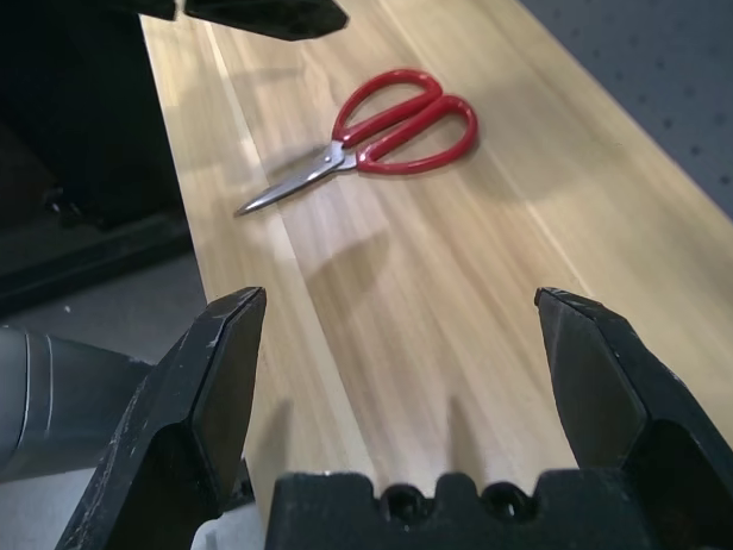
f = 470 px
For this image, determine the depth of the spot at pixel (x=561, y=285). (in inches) Roughly 9.7 in.
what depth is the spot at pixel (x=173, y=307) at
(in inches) About 36.0 in.
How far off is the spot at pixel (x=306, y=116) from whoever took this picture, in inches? Maybe 12.7 in.
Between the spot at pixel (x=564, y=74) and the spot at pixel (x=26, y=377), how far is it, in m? It comes to 0.401 m.
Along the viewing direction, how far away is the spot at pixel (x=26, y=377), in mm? Maybe 275 mm.
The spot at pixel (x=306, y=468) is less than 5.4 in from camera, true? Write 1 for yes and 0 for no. 0
